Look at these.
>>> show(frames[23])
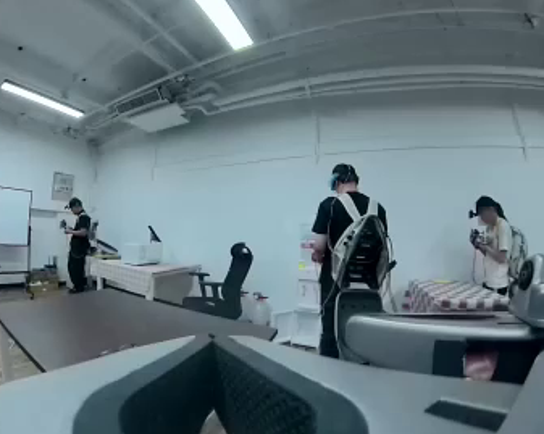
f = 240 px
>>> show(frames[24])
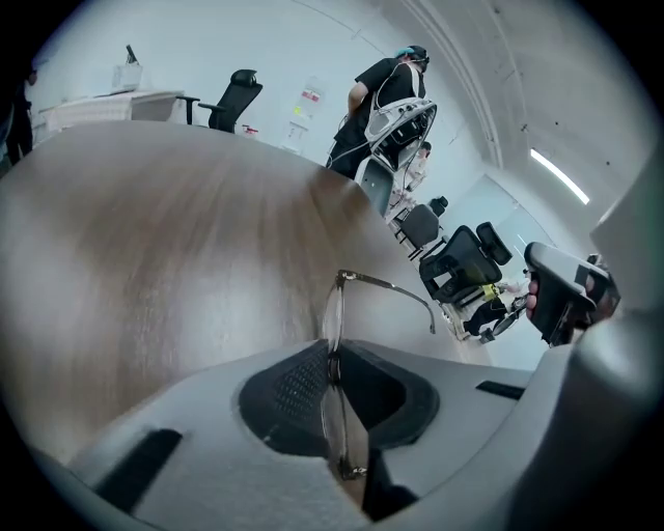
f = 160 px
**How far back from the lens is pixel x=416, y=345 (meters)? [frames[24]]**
Approximately 0.22 meters.

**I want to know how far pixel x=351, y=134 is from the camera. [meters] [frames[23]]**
Roughly 2.78 meters.

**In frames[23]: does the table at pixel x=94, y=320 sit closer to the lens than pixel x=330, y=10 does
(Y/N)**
Y

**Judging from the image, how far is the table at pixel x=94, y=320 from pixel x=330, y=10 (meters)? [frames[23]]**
3.28 meters or so.

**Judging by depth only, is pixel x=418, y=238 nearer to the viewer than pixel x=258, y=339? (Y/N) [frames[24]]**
N

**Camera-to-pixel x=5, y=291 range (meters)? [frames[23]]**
Maybe 2.31 meters.

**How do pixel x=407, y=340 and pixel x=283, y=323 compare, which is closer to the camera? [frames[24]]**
It's pixel x=283, y=323.

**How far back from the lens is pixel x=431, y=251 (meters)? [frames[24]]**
Its depth is about 1.50 meters.

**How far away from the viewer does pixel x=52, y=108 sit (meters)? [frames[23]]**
I'd say 2.79 meters.

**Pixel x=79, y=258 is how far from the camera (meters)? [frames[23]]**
2.95 meters.

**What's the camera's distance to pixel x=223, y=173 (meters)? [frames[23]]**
That's 3.20 meters.

